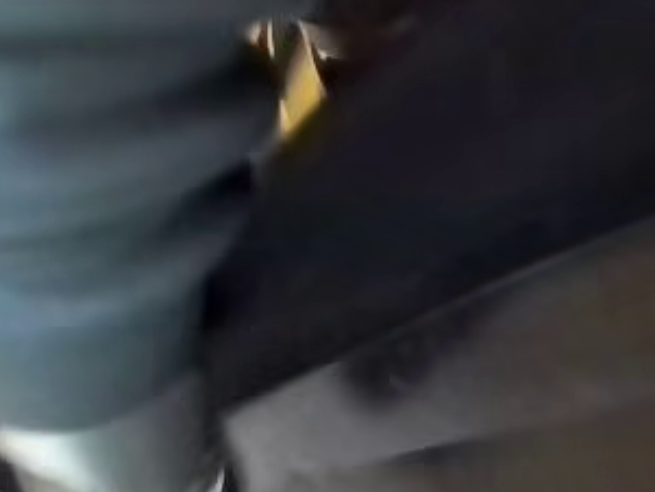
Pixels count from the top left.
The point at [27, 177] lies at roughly 81 millimeters from the camera.
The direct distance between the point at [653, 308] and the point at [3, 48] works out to 94 millimeters.
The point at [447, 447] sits 122 millimeters from the camera.
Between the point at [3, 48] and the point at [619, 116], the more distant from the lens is the point at [619, 116].
